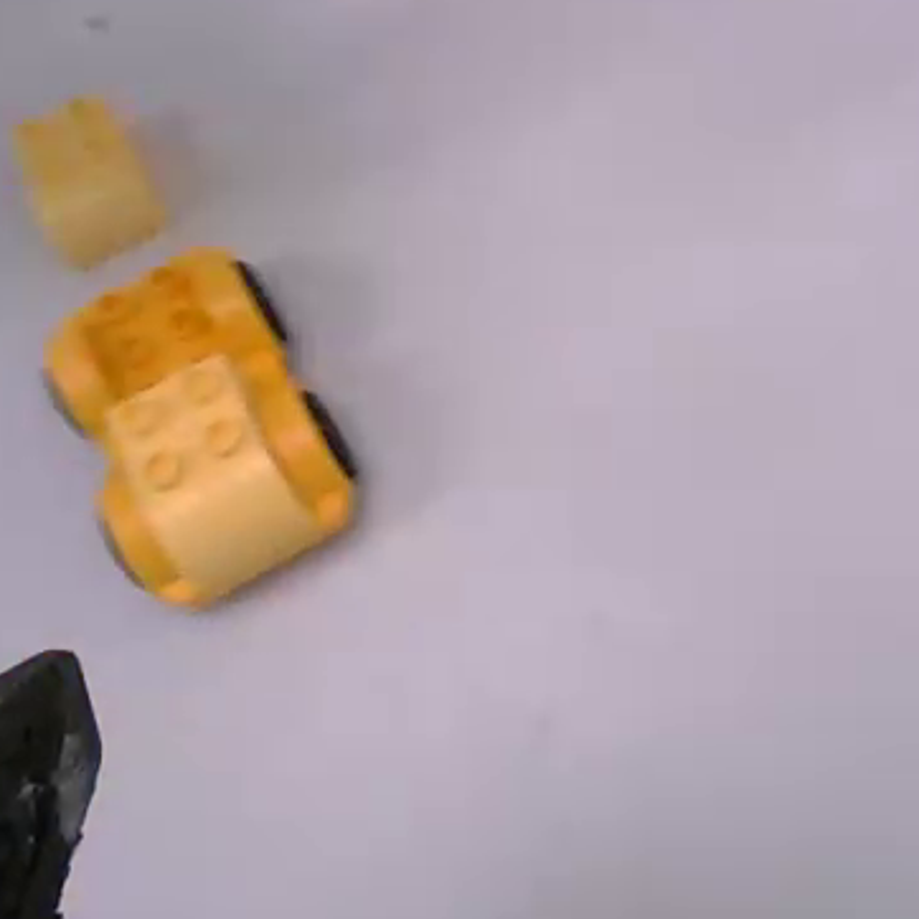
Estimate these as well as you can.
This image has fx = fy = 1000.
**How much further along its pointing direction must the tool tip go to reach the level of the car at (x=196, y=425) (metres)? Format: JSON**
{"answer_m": 0.137}

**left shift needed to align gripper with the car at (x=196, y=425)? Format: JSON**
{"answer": true}

